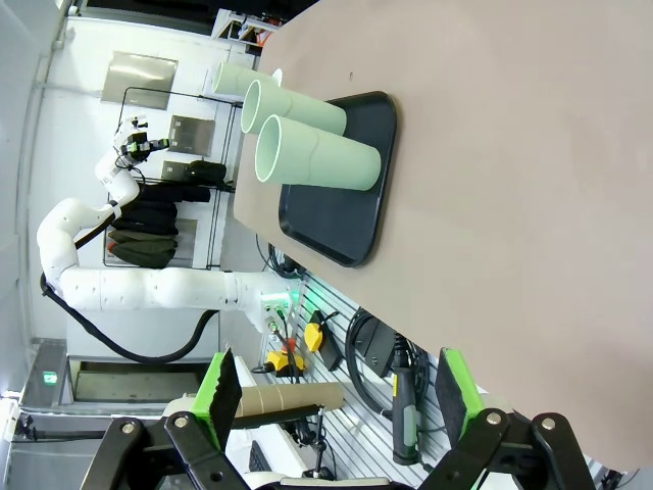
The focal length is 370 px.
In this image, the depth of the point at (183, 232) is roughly 4172 millimeters.
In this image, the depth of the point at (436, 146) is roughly 420 millimeters.
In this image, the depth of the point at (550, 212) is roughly 292 millimeters.
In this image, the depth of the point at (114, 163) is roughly 1026 millimeters.
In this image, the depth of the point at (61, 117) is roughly 3104 millimeters.
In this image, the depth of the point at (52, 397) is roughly 3031 millimeters.
